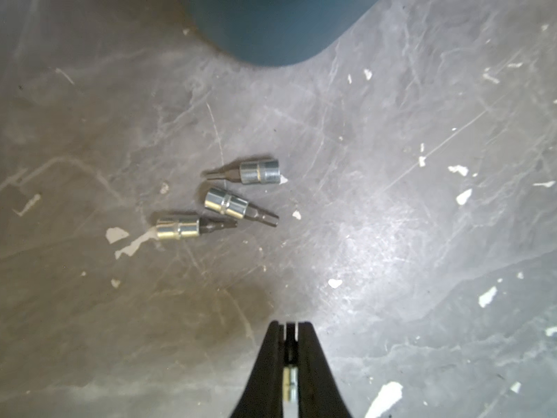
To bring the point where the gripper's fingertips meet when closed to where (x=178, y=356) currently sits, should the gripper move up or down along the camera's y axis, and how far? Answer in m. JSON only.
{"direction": "down", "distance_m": 0.020}

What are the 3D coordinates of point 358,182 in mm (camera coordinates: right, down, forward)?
(41, -13, 116)

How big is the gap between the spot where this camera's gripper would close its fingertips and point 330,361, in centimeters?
4.4

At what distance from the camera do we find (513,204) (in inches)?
4.78

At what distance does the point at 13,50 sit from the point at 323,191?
0.149 meters

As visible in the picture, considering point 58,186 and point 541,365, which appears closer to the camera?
point 58,186

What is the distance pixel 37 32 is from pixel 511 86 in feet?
0.752

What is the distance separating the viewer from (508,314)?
126 millimetres

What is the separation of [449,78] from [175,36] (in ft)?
0.443

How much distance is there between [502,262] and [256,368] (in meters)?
0.141

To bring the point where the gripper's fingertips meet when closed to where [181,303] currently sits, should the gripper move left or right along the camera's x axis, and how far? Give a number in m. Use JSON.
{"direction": "left", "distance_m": 0.051}

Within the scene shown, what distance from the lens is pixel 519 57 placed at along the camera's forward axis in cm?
11.5

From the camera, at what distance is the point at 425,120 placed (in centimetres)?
11.5

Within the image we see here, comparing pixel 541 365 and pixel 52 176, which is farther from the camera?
pixel 541 365

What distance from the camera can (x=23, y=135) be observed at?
107 mm

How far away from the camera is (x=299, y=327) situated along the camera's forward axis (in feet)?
0.291

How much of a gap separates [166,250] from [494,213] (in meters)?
0.171

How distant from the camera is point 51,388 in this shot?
11.7 centimetres

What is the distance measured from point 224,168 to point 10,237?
0.100 m

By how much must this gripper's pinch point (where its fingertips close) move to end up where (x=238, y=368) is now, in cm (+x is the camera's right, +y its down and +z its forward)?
(-2.4, 2.7, 2.3)

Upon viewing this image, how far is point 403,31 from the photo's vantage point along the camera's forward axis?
0.111 m

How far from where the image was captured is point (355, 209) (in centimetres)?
11.7

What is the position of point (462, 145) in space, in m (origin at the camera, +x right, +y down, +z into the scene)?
(0.097, -0.031, 0.117)

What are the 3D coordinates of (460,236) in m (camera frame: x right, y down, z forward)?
(0.097, 0.014, 0.121)
